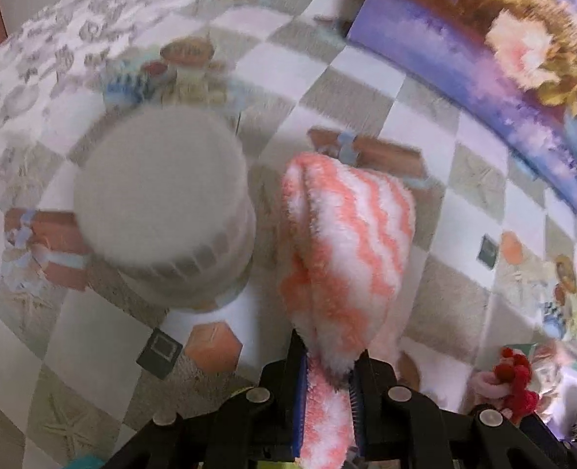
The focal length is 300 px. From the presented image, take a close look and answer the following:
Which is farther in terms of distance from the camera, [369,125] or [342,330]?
[369,125]

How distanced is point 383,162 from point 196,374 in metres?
0.19

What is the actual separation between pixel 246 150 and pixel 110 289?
4.88 inches

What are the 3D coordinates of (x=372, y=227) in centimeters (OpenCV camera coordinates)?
(2.8, -0.2, 10.0)

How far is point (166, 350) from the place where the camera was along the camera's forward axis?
14.9 cm

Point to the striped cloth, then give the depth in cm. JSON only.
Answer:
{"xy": [349, 238], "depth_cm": 9.5}

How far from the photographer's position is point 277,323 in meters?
0.16

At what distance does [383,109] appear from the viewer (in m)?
0.23

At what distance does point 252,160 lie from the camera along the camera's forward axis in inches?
7.66

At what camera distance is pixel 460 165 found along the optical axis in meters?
0.23

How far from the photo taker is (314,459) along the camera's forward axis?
94mm

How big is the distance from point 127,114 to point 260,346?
19.2 centimetres

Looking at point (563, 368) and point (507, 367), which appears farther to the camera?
point (563, 368)

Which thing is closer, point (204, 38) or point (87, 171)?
point (87, 171)

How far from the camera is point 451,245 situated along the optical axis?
198 mm

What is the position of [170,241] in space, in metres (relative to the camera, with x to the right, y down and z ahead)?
(-0.028, 0.001, 0.068)

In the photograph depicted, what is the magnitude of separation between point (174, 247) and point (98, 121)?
7.66 inches

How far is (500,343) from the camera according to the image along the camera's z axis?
17.8 cm
